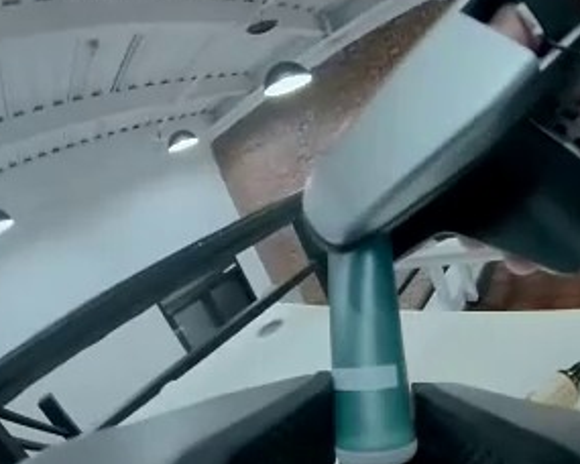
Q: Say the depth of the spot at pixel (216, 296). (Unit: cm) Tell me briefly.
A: About 649.9 cm from the camera.
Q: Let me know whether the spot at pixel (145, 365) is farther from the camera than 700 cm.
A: no
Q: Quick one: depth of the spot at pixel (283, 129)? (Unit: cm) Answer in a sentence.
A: The depth is 519.2 cm.
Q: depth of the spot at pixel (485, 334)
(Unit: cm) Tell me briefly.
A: Maybe 34.0 cm.
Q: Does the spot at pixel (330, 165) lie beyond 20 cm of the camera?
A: no
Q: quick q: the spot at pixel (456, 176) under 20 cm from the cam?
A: yes
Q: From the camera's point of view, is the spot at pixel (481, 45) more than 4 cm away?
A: yes
